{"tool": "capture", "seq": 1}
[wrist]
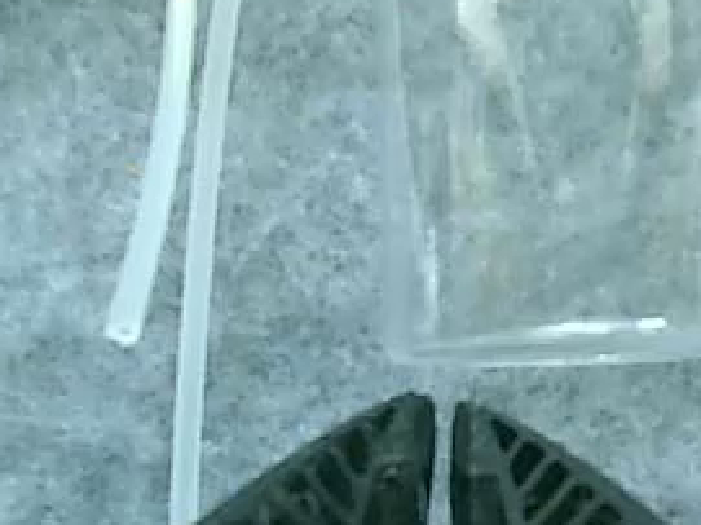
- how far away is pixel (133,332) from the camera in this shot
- 14.5 centimetres
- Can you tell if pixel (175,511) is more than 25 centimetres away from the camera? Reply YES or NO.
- NO
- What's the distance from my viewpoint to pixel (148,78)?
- 14.8 centimetres
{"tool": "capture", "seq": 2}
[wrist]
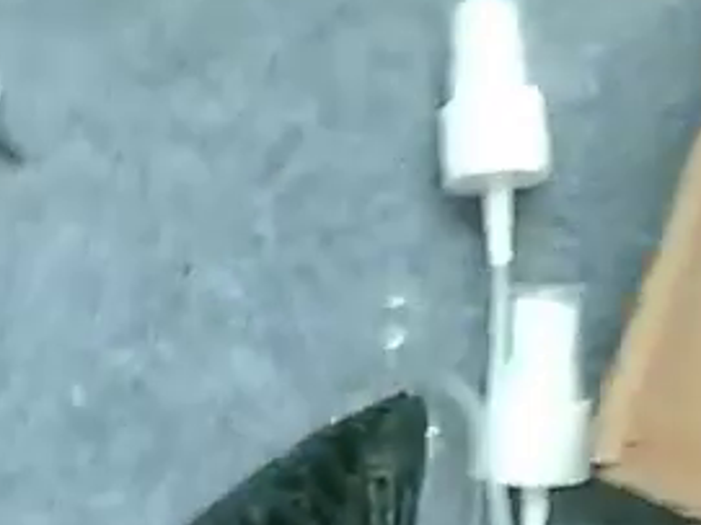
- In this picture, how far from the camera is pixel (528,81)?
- 25.2 centimetres
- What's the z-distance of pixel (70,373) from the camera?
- 28.4 centimetres
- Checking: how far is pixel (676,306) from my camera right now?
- 24.4 centimetres
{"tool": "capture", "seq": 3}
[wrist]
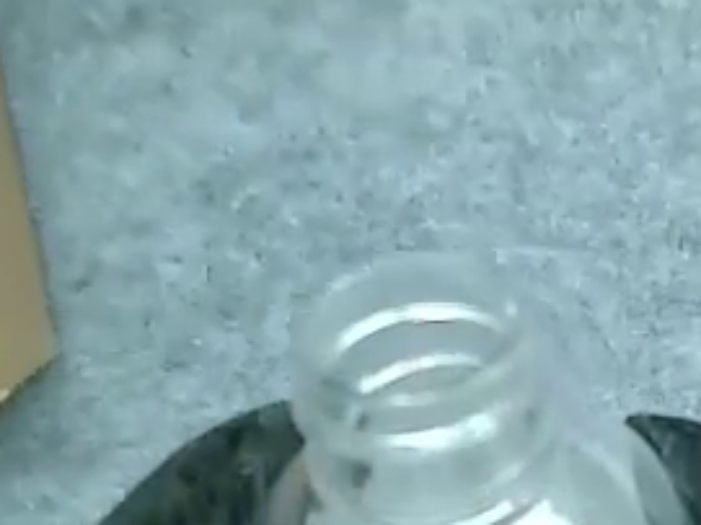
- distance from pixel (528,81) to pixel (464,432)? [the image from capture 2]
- 7.9 centimetres
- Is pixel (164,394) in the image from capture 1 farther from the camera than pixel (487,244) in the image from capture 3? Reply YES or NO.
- NO
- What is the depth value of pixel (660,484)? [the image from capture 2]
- 21.3 centimetres
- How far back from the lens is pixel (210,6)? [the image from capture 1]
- 14.8 centimetres
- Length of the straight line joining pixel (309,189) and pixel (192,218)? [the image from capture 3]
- 2.4 centimetres
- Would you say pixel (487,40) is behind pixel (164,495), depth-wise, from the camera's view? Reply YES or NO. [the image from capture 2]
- NO
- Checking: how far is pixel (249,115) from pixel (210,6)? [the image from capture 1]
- 1.5 centimetres
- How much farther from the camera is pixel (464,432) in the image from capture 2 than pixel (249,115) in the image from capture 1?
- 11.4 centimetres
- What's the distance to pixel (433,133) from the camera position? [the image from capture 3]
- 23.9 centimetres
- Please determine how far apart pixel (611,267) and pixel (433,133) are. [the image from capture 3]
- 4.7 centimetres
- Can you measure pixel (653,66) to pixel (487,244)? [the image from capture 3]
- 5.1 centimetres
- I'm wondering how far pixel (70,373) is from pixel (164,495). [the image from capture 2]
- 3.5 centimetres
